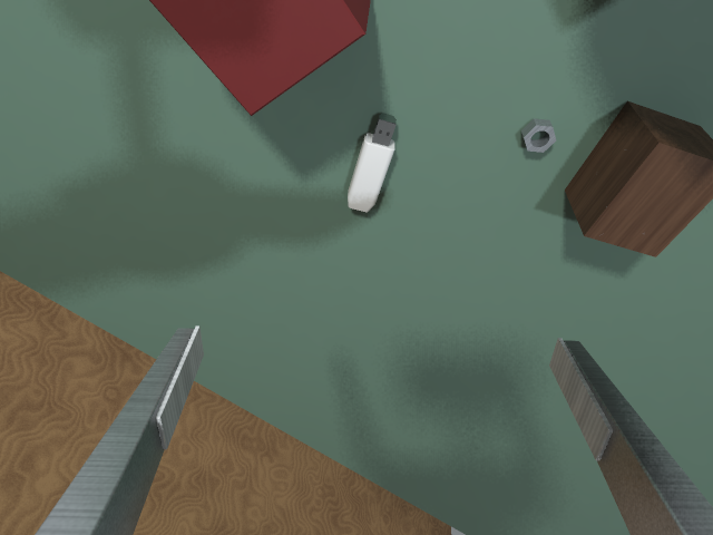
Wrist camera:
### how far till the fingertips are even with the nut at <541, 142>
I need it in metres.
0.124

### how far till the fingertips are even with the plug at <372, 165>
I need it in metres.
0.125

### how far till the fingertips are even with the block at <643, 181>
I need it in metres.
0.089

### how far till the fingertips are even with pixel <436, 440>
I need it in metres.
0.189

### how far till the fingertips are even with pixel <211, 521>
I need it in metres.
0.169

### how far till the fingertips are even with pixel <242, 222>
I need it in metres.
0.149

